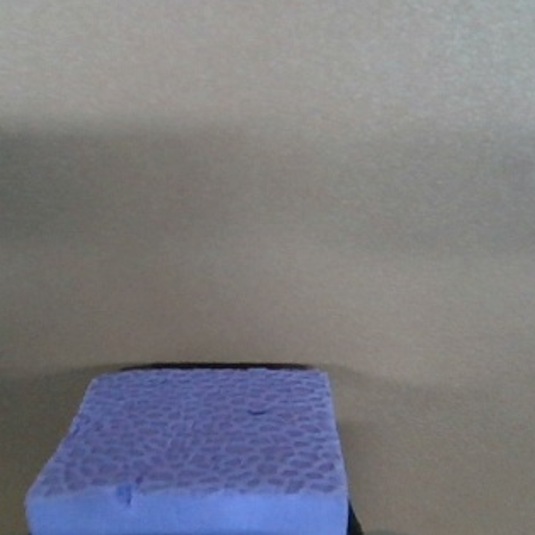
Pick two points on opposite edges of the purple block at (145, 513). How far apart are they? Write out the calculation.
Physical size ~ 5.7 cm
Edges: (28, 513), (347, 513)
Apparent size = 347 - 28 = 319 px
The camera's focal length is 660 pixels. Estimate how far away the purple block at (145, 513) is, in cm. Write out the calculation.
Depth = focal length * physical size / apparent size = 660 * 5.7 / 319 = 11.8 cm
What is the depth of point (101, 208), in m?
0.167
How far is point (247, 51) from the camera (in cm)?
15.8
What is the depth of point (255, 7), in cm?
15.5
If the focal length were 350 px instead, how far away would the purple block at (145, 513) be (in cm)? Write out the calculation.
Depth = focal length * physical size / apparent size = 350 * 5.7 / 319 = 6.3 cm
